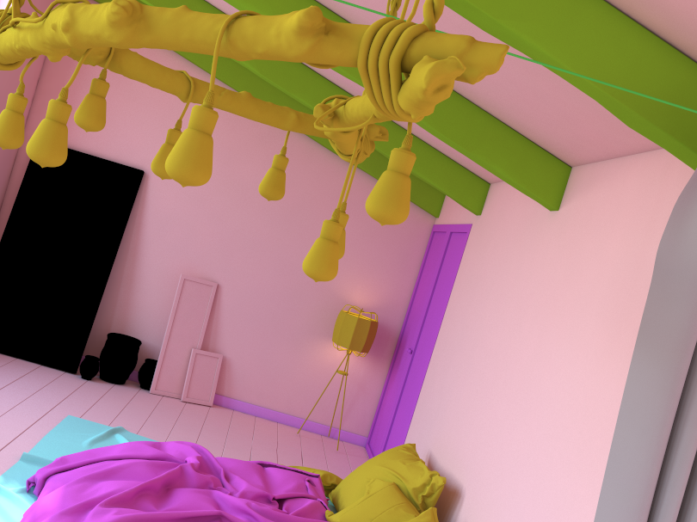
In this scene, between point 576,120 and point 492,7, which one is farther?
point 576,120

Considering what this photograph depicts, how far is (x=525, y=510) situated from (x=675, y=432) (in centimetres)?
158

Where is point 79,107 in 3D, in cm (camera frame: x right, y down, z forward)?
(-88, -50, 247)

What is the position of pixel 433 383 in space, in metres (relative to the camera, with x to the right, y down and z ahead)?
(0.71, 1.03, 6.42)

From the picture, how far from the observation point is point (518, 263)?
5191mm

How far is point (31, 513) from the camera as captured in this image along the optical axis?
4.14m

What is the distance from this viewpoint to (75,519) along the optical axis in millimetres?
3934

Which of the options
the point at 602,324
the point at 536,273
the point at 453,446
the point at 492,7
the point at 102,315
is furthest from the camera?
the point at 102,315

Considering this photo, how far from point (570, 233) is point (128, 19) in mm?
3288

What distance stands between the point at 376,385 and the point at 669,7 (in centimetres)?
639

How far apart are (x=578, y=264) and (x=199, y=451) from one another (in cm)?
280

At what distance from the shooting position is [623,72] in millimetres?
2679

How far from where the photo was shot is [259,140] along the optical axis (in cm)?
820

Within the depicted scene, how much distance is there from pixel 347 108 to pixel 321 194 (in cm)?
629

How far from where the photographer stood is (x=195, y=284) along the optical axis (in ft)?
26.6

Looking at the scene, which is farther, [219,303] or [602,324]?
[219,303]

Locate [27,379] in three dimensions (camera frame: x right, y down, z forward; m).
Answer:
(-3.00, 1.11, 7.06)

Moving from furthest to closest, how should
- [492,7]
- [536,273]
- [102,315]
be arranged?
[102,315] > [536,273] > [492,7]

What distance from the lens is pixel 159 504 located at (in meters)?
4.28

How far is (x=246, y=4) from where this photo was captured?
4.52 m

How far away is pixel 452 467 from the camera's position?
17.3 ft

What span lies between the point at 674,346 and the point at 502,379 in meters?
2.38

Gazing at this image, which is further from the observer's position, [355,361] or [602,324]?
[355,361]
